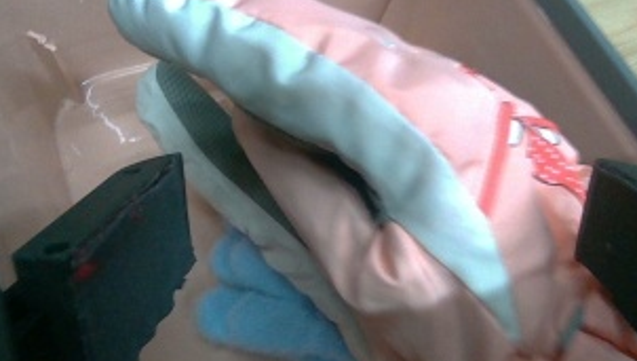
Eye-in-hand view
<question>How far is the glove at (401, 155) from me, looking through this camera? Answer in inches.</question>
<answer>~3.6 in</answer>
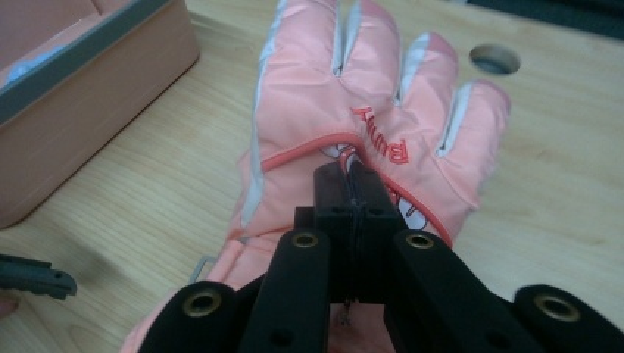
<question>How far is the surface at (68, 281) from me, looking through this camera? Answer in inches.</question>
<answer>~7.1 in</answer>
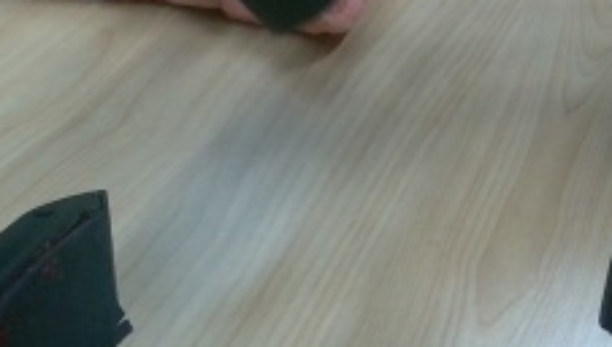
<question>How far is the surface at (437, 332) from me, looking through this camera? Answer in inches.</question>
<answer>~8.5 in</answer>
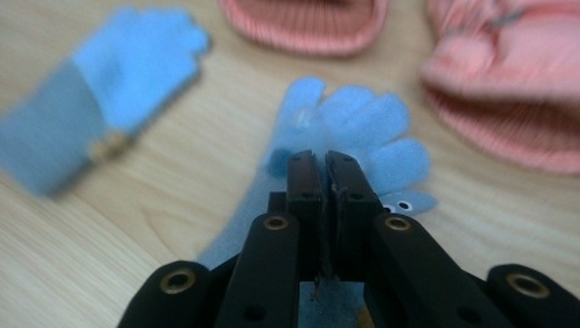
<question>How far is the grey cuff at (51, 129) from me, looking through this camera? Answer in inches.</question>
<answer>~5.7 in</answer>
